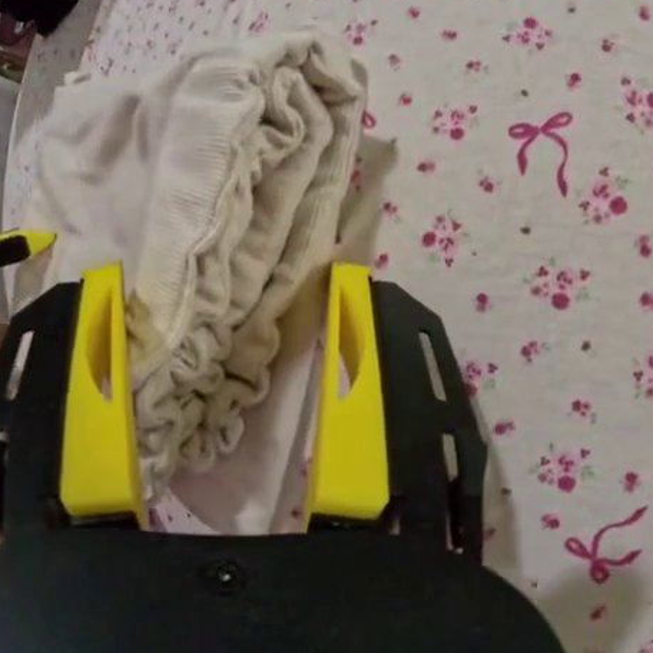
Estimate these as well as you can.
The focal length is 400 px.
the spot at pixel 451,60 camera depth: 200 mm
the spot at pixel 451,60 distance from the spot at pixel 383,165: 75 mm
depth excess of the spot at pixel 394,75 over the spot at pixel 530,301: 33 mm
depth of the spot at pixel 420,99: 211 mm
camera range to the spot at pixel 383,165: 226 mm
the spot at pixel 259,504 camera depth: 272 mm
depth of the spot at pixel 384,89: 223 mm
